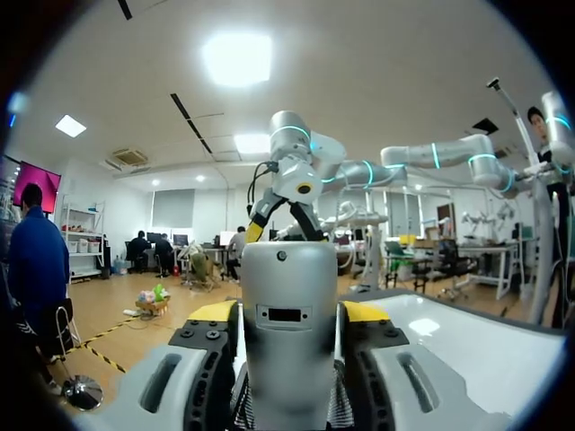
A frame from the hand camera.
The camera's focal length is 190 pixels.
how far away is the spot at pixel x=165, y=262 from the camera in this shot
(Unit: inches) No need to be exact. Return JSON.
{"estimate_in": 159}
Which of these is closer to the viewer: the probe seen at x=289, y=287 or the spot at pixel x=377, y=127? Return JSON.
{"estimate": "probe seen at x=289, y=287"}
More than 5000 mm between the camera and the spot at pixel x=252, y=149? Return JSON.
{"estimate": false}
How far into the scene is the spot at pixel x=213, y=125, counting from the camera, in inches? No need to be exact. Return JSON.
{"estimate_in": 94}
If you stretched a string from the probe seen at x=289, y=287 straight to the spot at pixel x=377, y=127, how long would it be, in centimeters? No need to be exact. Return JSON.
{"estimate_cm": 316}
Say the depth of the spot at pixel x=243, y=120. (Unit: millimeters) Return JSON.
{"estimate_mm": 2393}
